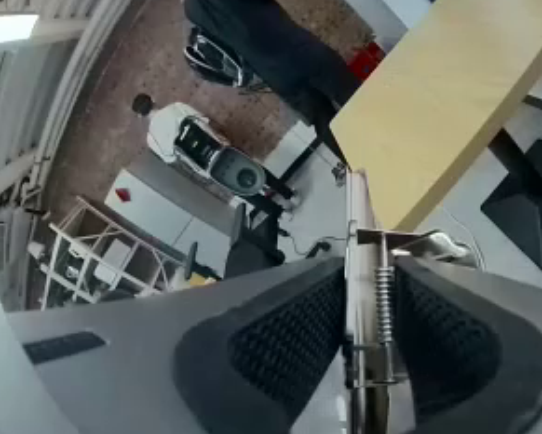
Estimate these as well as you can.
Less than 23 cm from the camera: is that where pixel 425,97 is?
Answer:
No.
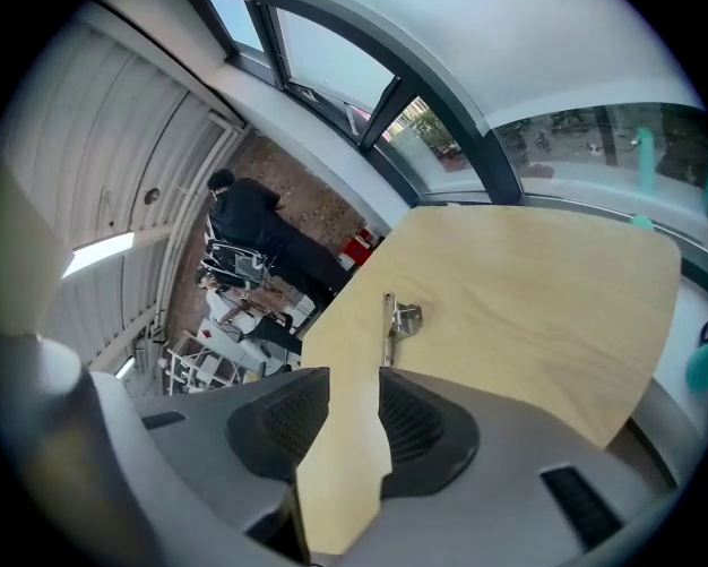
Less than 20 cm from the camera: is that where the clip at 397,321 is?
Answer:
No.
